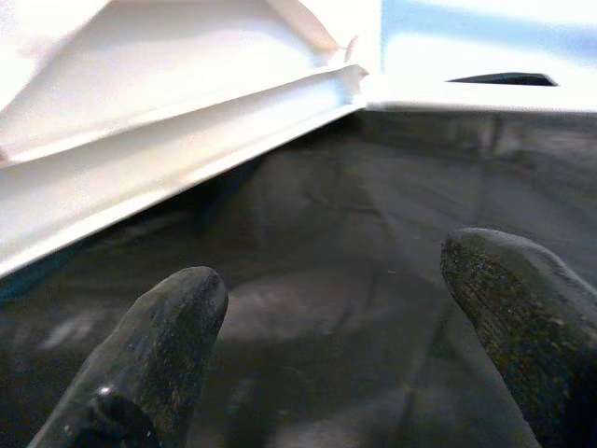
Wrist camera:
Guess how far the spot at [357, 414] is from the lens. about 16.9 cm
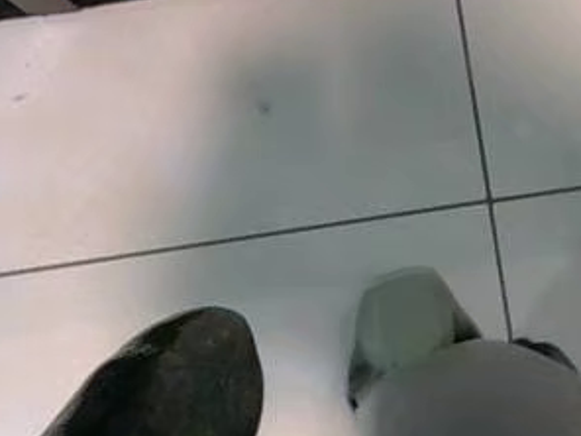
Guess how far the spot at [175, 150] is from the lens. about 63.2 cm
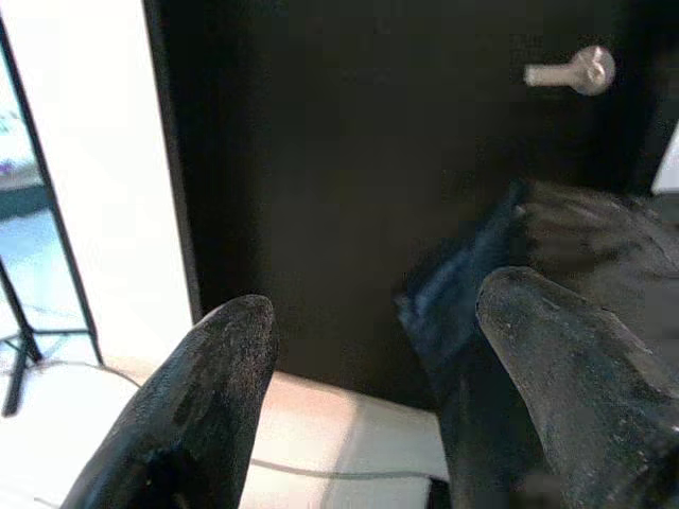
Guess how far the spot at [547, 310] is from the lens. about 7.9 cm
